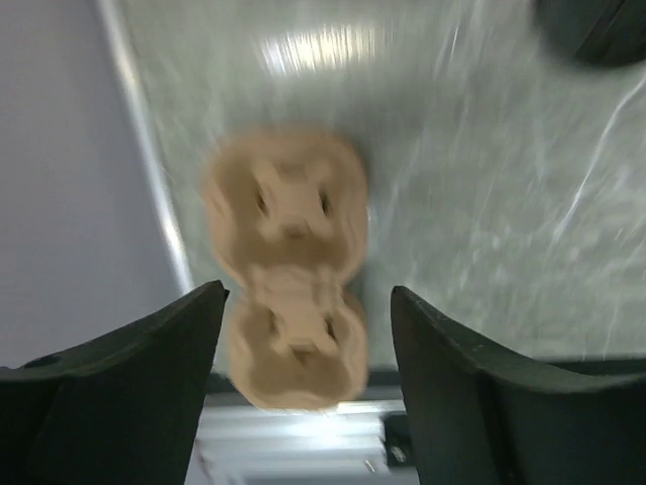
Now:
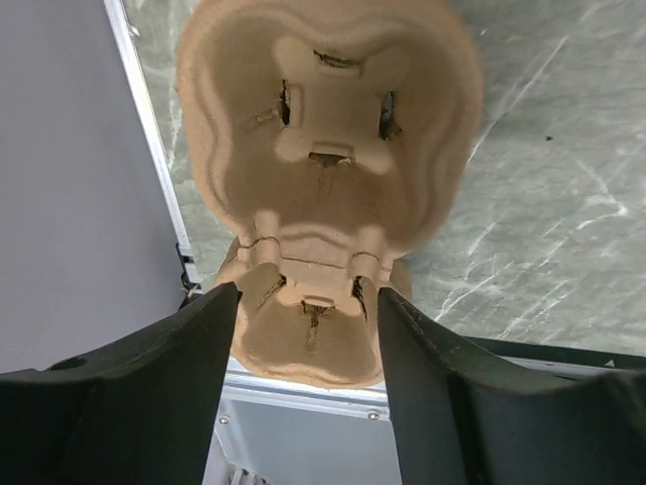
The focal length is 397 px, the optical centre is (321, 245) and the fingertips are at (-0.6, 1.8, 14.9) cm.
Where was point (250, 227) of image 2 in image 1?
[247, 276]
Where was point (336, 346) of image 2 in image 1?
[319, 374]
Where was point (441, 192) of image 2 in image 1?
[358, 232]
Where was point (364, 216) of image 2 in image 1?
[317, 258]
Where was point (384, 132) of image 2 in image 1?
[325, 212]
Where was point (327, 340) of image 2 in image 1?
[312, 371]
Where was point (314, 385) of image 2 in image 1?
[305, 408]
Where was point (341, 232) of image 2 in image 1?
[303, 268]
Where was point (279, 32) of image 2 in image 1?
[254, 158]
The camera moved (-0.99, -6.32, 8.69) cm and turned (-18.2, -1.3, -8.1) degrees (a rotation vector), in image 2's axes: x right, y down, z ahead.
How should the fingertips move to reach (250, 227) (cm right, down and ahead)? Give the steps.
In image 1: (247, 276)
Lens distortion: small
Corrected for the turn = (247, 276) rotated by (18.2, 1.3, 8.1) degrees = (260, 138)
Disparity in y = 138 − 227 = -89 px
Pixels from centre = 138 − 245 = -107 px
Depth = (focal length × move down − pixels from centre × move ahead) / disparity = (397 × (-6.32) − (-107) × 8.69) / (-89) = (-2509.04 − (-929.83)) / (-89) = -1579.21 / (-89) = 17.7 cm
Right of the camera = (x − centre x) × depth / focal length = (250 − 321) × 17.7 / 397 = -3.2 cm
Down from the camera = (y − centre y) × depth / focal length = (227 − 245) × 17.7 / 397 = -0.8 cm
From the fingertips = (right, down, depth) − fingertips = (-3.2, -0.8, 17.7) − (-0.6, 1.8, 14.9) = (-2.6, -2.6, 2.8) cm
Between the fingers? no
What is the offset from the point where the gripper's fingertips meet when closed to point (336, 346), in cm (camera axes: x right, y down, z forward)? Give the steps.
In image 1: (319, 374)
Lens distortion: small
Corrected for the turn = (319, 374) rotated by (18.2, 1.3, 8.1) degrees = (319, 243)
Disparity in y = 243 − 346 = -103 px
Pixels from centre = 243 − 245 = -2 px
Depth = (focal length × move down − pixels from centre × move ahead) / disparity = (397 × (-6.32) − (-2) × 8.69) / (-103) = (-2509.04 − (-17.38)) / (-103) = -2491.66 / (-103) = 24.2 cm
Right of the camera = (x − centre x) × depth / focal length = (336 − 321) × 24.2 / 397 = 0.9 cm
Down from the camera = (y − centre y) × depth / focal length = (346 − 245) × 24.2 / 397 = 6.2 cm
From the fingertips = (right, down, depth) − fingertips = (0.9, 6.2, 24.2) − (-0.6, 1.8, 14.9) = (1.5, 4.4, 9.3) cm
Between the fingers? no
